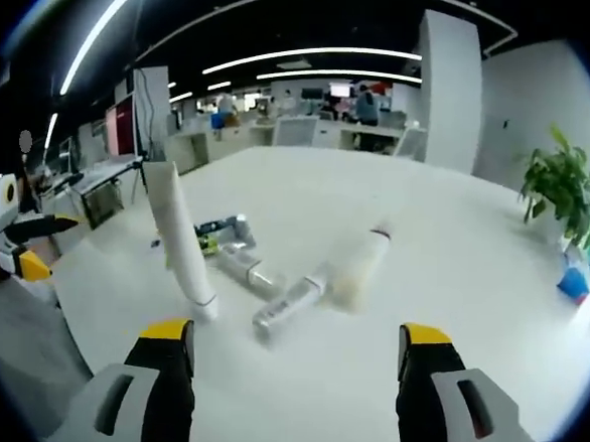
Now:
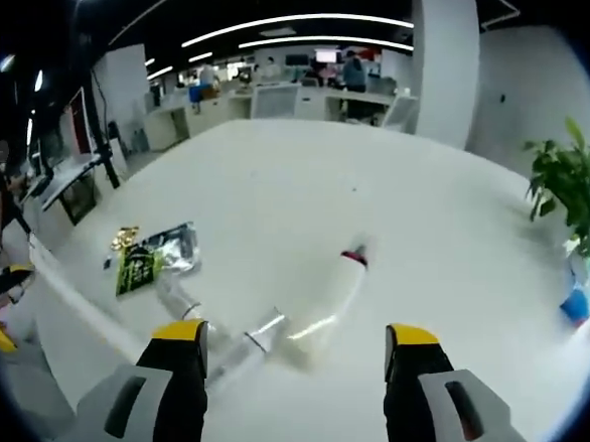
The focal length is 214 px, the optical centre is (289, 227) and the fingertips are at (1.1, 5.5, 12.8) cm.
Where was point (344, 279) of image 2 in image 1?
[370, 252]
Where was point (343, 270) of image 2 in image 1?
[369, 246]
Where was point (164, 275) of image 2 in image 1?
[221, 249]
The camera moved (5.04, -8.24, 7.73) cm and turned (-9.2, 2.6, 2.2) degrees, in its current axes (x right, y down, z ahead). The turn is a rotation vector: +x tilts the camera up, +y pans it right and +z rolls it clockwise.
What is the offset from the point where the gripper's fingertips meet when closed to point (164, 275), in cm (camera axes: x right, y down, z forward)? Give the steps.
In image 1: (221, 249)
Lens distortion: too large to triangulate
Estimated depth ≈ 26.3 cm
Right of the camera ≈ -18.0 cm
Down from the camera ≈ 6.9 cm
From the fingertips = (right, down, depth) - fingertips = (-18.0, 6.9, 26.3) - (1.1, 5.5, 12.8) = (-19.1, 1.4, 13.5) cm
Is that point where the fingertips would close? no
